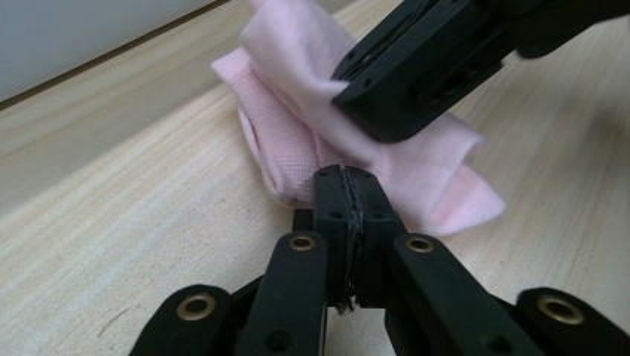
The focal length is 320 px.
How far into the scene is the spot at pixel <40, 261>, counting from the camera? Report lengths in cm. About 9.6 centimeters.
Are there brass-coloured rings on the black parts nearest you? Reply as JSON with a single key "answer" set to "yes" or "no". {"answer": "yes"}
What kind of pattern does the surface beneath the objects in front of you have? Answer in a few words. Light wood grain
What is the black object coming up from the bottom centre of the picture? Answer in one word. Gripper
